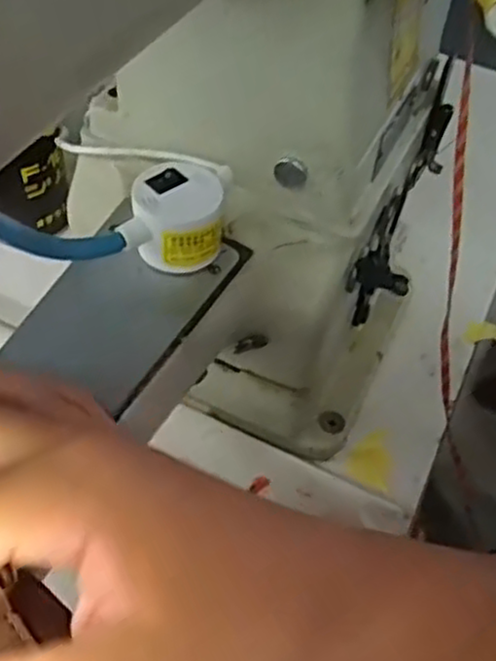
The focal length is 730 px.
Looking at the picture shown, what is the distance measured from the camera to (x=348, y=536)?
222mm

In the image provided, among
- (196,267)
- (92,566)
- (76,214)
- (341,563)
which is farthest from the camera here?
(76,214)

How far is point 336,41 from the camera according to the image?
0.876 ft

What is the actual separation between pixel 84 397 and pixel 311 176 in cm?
13.8

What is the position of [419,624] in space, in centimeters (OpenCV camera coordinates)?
(5.0, 8.5, 21.1)

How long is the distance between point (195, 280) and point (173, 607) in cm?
15.5

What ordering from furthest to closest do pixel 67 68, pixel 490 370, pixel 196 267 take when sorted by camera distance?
pixel 490 370
pixel 196 267
pixel 67 68

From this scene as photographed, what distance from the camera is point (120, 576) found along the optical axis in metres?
0.18

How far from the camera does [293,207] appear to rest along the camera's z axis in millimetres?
327

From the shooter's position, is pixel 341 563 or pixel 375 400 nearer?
pixel 341 563

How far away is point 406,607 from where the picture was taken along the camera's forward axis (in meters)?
0.21

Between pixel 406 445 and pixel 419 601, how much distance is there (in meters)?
0.23

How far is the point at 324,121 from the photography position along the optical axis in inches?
11.50

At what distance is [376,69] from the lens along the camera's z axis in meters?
0.30

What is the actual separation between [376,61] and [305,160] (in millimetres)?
49

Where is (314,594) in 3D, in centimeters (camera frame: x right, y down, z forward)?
(1.8, 7.1, 19.9)

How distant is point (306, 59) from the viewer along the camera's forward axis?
27.9 cm

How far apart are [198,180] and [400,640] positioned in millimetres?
185

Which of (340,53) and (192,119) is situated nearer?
(340,53)

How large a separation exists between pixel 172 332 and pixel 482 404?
497 mm

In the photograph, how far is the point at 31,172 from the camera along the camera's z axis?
0.48 m

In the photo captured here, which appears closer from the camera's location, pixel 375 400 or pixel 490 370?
pixel 375 400

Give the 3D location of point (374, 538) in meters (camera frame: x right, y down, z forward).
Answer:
(0.040, 0.065, 0.230)
